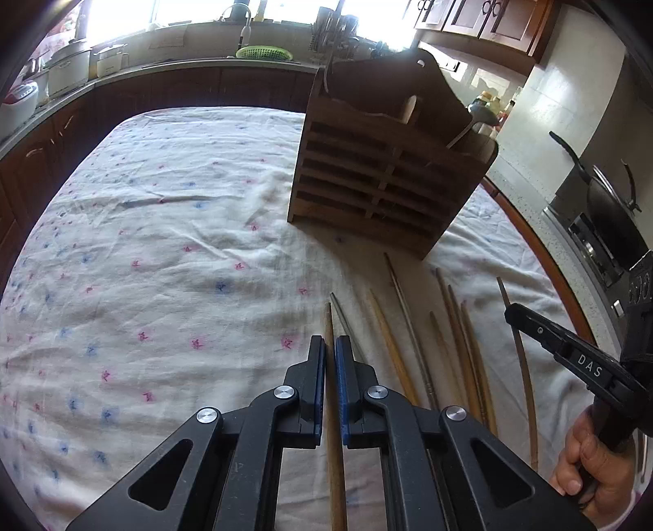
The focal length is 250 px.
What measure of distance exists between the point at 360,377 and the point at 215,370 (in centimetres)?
9.2

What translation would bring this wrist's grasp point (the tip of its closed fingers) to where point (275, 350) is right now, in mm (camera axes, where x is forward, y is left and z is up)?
(18, 34, -9)

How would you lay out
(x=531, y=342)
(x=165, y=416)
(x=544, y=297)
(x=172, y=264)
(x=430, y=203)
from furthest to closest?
(x=544, y=297)
(x=531, y=342)
(x=430, y=203)
(x=172, y=264)
(x=165, y=416)

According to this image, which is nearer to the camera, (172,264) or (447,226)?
(172,264)

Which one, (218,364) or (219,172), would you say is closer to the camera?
(218,364)

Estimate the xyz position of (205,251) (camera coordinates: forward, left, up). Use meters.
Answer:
(0.176, 0.096, 0.022)

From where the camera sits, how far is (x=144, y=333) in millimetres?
126

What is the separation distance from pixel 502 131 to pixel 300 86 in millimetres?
894

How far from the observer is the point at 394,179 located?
18.0cm

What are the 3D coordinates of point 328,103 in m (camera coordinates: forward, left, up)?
(0.140, 0.002, 0.118)

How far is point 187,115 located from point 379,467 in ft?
1.773

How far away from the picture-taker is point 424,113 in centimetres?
17.6

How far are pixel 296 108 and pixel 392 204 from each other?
1.127 m

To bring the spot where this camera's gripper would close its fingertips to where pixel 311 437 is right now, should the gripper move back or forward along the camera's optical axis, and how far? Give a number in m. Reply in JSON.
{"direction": "back", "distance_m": 0.070}

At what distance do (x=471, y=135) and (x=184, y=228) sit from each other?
0.867ft

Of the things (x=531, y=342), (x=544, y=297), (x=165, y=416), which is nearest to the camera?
(x=165, y=416)

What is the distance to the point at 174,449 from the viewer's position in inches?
1.73

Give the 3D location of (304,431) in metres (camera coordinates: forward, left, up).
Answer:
(0.061, 0.007, -0.043)

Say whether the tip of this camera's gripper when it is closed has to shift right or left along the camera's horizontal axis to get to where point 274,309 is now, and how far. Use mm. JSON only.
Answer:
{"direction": "left", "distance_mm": 37}

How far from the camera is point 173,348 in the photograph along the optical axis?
0.420 ft

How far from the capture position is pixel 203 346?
136mm

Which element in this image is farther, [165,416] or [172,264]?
[172,264]

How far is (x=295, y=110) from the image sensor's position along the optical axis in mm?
1007

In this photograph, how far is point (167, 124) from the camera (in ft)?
0.989

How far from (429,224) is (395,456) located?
0.201m

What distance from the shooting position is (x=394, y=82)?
16.2cm

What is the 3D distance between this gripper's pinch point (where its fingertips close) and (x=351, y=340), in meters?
0.040
